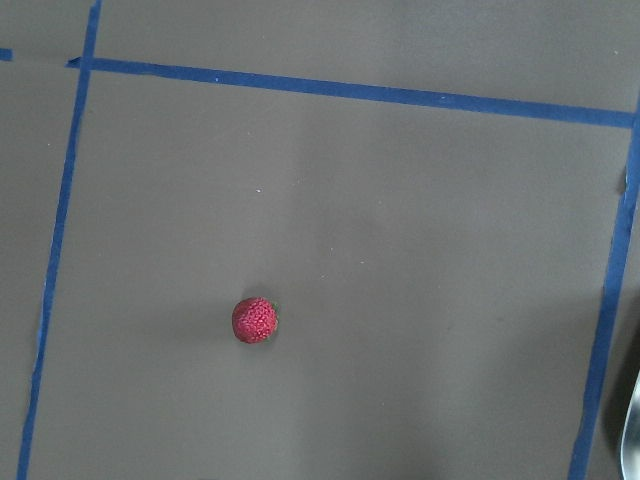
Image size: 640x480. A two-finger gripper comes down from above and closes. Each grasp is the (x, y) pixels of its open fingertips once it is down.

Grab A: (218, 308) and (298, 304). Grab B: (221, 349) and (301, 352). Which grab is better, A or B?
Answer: A

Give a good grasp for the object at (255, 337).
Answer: [[243, 284], [274, 351]]

